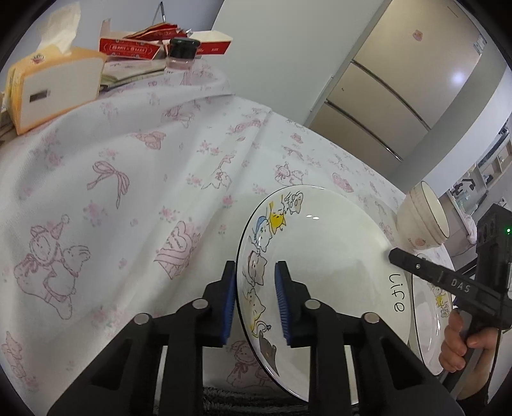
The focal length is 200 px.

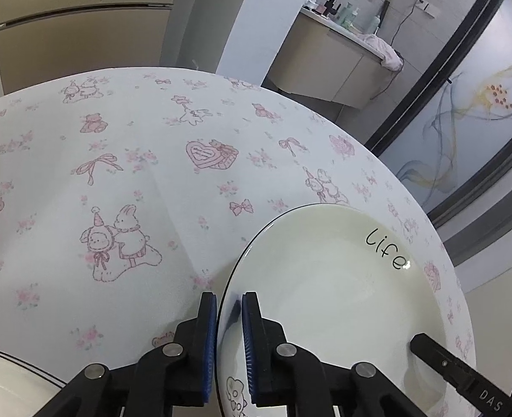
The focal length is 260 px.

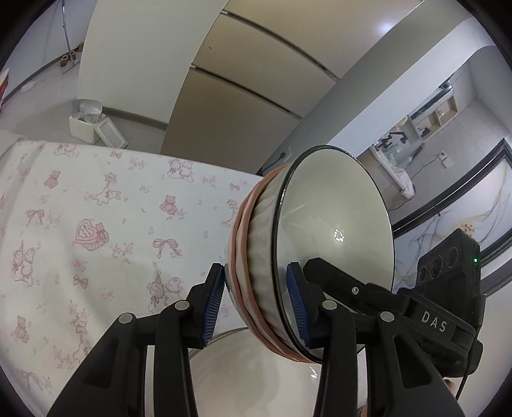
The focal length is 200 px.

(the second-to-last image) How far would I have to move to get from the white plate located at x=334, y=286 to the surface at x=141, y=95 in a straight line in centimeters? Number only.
24.6
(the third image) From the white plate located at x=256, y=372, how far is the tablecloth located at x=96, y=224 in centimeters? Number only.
25.5
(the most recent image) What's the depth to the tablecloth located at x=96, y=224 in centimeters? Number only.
17.2
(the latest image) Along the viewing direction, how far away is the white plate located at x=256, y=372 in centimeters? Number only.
18.0
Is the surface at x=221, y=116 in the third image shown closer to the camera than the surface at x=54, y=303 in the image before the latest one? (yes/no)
no
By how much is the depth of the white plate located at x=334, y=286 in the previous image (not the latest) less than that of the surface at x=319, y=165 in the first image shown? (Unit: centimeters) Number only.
11.5
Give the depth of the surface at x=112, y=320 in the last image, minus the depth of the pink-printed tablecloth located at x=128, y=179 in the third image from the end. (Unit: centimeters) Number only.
2.5
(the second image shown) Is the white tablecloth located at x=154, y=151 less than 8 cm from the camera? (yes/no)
no
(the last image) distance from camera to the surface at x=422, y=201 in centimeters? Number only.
132.9
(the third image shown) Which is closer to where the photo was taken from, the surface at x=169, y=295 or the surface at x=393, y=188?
surface at x=169, y=295
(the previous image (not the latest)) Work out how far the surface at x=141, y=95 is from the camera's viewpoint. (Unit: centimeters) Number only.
22.4
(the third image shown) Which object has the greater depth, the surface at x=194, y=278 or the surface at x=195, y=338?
surface at x=194, y=278
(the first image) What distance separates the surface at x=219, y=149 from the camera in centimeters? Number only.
21.3
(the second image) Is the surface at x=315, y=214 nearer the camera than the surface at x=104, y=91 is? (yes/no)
yes
